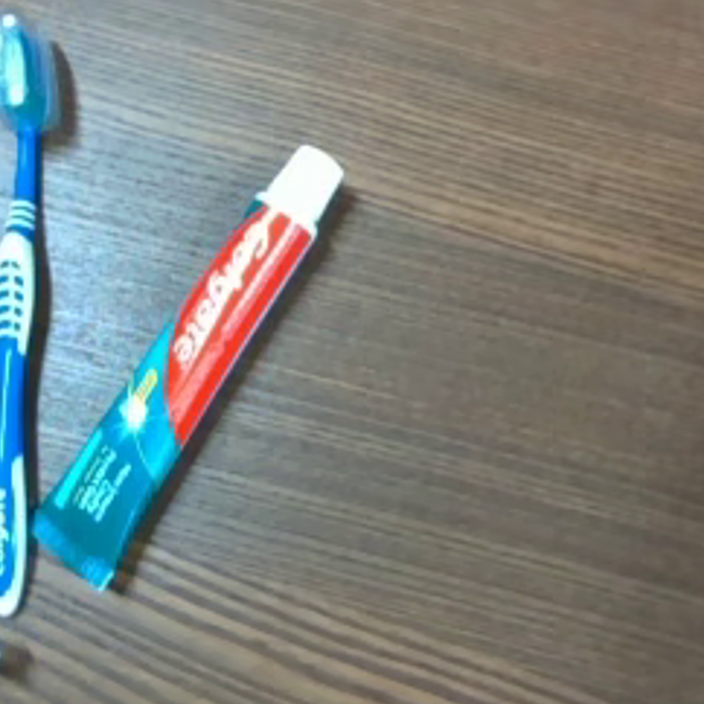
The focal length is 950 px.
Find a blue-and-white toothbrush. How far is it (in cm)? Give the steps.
Location: (24, 94)
Endpoints: (15, 609), (22, 19)
Size in pixels = √((22 - 15)² + (609 - 19)²) = 590 px
Real size ≈ 18.4 cm
Depth = focal length · real size / size in pixels = 950 · 18.4 / 590 = 29.6 cm
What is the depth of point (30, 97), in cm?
29.9
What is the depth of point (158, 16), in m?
0.32
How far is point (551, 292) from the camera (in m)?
0.29
